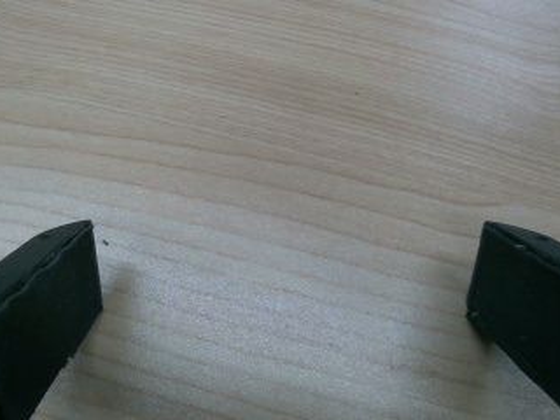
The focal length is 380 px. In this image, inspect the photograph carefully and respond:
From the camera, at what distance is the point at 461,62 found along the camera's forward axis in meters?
0.137

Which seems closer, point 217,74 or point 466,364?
point 466,364

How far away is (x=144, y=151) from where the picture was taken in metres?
0.112

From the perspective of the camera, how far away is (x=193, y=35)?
13.6 centimetres

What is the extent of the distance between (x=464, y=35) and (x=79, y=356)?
0.161m

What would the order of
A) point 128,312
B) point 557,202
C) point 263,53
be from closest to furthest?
point 128,312 < point 557,202 < point 263,53

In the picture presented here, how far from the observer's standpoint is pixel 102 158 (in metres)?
0.110

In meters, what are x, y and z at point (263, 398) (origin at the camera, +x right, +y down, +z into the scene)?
(-0.004, 0.041, 0.083)

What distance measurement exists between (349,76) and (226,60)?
0.139ft

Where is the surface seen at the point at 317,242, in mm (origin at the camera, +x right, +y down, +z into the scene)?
(10, 9, 102)

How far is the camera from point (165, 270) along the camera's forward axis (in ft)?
0.314

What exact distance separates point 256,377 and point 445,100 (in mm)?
104

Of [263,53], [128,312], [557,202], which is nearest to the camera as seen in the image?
[128,312]

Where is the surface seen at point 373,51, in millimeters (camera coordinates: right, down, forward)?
(33, -56, 137)

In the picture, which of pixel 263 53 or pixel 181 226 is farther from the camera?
pixel 263 53

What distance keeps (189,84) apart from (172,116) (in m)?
0.014

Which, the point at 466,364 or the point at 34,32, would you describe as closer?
the point at 466,364

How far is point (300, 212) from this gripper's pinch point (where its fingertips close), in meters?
0.011

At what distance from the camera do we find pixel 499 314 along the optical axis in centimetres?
7.8

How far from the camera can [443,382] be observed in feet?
0.292

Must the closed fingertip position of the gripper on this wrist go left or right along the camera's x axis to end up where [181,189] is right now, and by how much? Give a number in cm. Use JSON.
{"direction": "left", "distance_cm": 2.8}

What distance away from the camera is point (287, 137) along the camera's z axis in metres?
0.118

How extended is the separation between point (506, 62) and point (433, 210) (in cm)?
6.9

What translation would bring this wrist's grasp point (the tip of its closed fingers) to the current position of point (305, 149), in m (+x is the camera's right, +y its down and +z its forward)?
(0.008, -0.025, 0.003)

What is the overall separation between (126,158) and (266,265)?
53mm

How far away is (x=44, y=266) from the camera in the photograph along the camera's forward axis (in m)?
0.062

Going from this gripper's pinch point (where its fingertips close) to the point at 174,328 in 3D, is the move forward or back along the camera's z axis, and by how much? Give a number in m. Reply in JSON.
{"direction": "back", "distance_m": 0.024}
